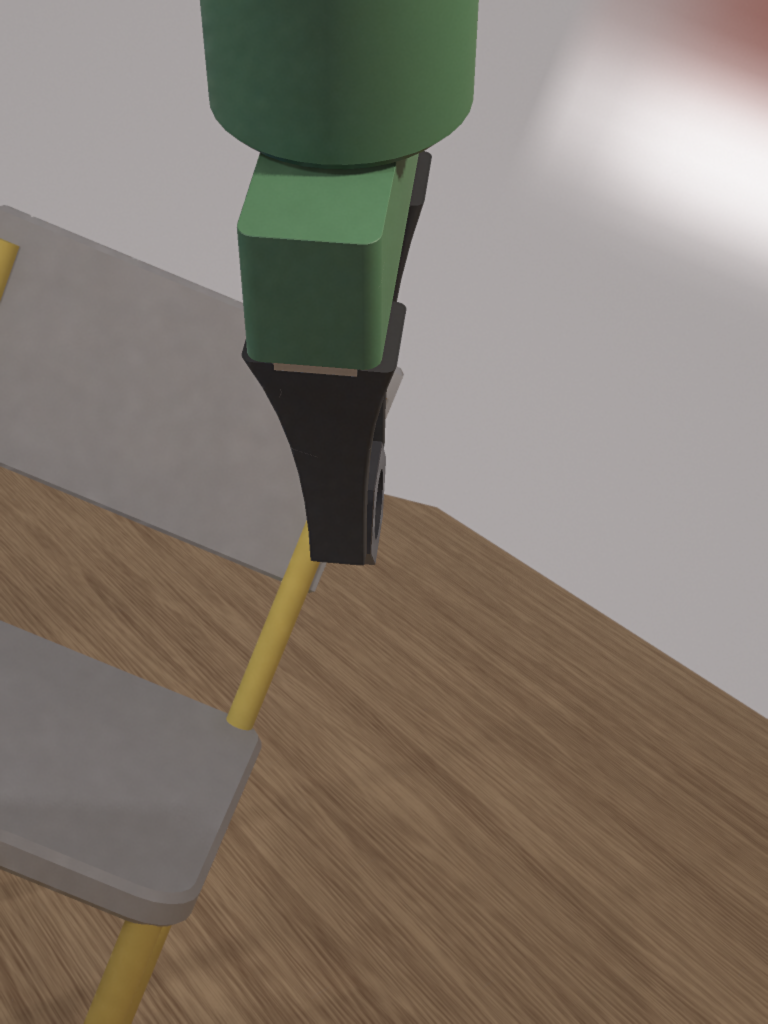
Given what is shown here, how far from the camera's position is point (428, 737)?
10.250 ft

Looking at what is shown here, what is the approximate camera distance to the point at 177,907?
1070 millimetres

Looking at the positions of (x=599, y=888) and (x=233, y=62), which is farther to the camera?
(x=599, y=888)

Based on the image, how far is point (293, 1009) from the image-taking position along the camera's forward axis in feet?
6.14

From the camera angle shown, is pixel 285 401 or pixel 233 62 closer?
pixel 233 62

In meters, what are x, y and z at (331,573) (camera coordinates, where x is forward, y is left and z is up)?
(4.177, 0.152, -0.178)

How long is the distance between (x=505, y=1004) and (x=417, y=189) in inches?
76.08

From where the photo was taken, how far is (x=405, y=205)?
33.6cm

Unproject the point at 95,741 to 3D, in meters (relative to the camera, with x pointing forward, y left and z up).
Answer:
(1.270, 0.254, -0.202)

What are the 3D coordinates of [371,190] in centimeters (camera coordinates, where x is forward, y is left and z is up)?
(29.5, 0.3, 6.6)

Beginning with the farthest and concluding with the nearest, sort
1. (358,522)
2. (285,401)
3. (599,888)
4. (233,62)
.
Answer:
1. (599,888)
2. (358,522)
3. (285,401)
4. (233,62)

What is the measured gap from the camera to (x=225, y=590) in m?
3.58

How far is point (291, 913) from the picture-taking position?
2.12 meters

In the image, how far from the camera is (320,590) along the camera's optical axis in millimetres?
3945

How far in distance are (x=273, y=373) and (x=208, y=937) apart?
1763 mm

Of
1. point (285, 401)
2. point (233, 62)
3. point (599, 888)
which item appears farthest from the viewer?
point (599, 888)

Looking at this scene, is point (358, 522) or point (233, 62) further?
point (358, 522)

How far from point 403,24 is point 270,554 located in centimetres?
115.2

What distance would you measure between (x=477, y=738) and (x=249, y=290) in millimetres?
3019

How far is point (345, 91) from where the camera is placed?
284 millimetres

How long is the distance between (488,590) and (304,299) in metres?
4.54

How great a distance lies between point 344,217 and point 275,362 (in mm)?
36

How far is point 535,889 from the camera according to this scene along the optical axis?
256.2cm
